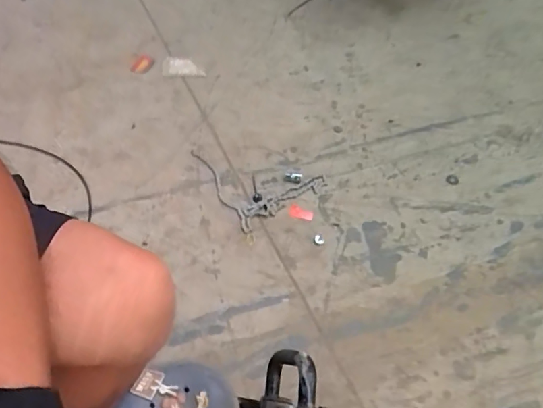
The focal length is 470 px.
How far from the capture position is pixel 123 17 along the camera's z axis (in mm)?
1359

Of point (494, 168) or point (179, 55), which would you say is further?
point (179, 55)

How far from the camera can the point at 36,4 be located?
139.4cm

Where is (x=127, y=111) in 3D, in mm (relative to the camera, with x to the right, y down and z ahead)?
(-354, -228, 1127)

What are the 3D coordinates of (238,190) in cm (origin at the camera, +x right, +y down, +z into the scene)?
(-7.3, -2.9, 102.3)

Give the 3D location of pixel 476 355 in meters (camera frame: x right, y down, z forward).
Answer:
(0.360, 0.266, 0.838)

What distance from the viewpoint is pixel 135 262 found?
0.334 m

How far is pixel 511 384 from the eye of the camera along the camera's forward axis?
0.813m

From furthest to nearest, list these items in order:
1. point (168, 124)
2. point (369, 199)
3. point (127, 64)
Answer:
1. point (127, 64)
2. point (168, 124)
3. point (369, 199)

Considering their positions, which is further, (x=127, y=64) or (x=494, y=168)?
(x=127, y=64)

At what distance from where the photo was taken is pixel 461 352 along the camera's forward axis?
33.01 inches

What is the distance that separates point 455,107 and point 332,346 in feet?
2.205

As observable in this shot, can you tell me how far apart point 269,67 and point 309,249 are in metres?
0.517

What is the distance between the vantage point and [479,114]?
1154mm

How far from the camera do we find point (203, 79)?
1187 mm

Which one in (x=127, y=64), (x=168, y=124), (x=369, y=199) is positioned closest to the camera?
(x=369, y=199)

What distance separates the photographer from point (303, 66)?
1.176 m

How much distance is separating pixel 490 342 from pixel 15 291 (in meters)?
0.821

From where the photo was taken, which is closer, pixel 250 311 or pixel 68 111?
pixel 250 311

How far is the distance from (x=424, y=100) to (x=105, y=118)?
2.562 ft

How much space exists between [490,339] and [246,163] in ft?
1.966

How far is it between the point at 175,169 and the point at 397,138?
52.7cm

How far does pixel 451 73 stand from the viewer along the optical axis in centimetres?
119.1
